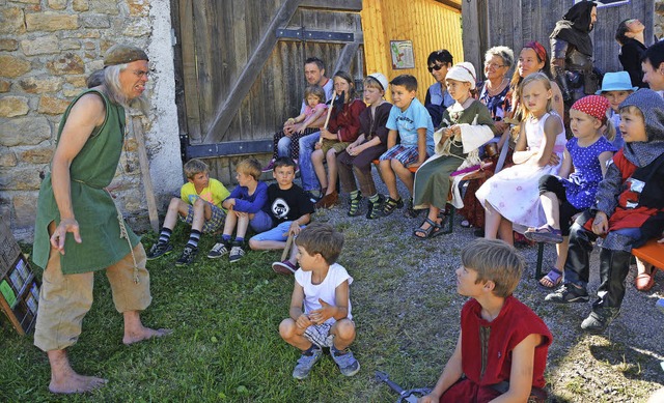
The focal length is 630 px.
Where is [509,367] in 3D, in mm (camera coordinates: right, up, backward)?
(753, -702, -2662)

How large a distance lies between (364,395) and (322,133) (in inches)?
132

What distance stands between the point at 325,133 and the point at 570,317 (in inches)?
123

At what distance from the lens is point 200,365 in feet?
11.4

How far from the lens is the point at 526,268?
4.36 meters

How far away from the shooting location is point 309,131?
6379 mm

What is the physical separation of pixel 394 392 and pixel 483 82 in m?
3.83

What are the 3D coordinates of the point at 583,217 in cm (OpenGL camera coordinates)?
(145, -9, -363)

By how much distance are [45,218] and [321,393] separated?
1693 mm

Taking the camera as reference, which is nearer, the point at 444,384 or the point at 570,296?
the point at 444,384

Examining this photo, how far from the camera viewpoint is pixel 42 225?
328 cm

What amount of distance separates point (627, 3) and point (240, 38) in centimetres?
380

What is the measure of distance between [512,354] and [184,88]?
4.67 m

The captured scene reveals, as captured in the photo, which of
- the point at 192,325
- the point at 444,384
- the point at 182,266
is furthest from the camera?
the point at 182,266

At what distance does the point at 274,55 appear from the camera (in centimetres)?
675

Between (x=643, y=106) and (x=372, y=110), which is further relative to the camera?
(x=372, y=110)

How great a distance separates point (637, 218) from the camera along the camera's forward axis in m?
3.34

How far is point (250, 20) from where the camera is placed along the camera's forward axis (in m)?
6.57

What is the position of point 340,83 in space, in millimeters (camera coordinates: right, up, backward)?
(87, 1169, -6219)

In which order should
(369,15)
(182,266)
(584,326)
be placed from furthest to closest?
(369,15) → (182,266) → (584,326)

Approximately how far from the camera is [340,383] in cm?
329

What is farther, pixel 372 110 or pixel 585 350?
pixel 372 110

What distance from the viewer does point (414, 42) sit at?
11.5 m
